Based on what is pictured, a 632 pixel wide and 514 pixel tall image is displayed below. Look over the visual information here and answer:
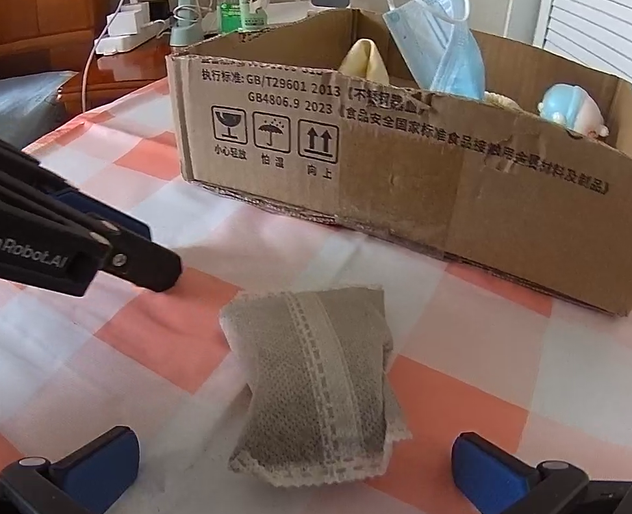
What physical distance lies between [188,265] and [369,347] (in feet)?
0.35

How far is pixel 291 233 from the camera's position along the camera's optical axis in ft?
0.79

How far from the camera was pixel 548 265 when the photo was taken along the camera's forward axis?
0.20 meters

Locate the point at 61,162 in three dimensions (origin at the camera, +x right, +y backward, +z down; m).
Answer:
(-0.176, -0.301, -0.071)

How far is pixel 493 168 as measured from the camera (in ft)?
0.62

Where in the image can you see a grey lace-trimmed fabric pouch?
(314, 390)

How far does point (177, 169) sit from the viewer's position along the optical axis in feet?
0.96

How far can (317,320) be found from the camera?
15.8cm

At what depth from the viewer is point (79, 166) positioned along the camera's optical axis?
29.7 cm

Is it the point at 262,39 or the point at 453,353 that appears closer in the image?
the point at 453,353

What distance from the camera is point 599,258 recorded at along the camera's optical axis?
18.6 cm

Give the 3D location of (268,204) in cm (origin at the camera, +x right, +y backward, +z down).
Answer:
(-2.5, -25.4, -2.8)

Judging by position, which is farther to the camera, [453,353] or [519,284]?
[519,284]

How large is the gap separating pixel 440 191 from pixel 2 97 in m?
0.79

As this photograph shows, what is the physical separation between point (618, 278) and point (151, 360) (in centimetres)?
20.1

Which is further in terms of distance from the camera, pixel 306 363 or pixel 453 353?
pixel 453 353

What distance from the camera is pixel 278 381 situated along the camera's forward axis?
0.14 metres

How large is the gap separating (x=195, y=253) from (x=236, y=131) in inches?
2.55
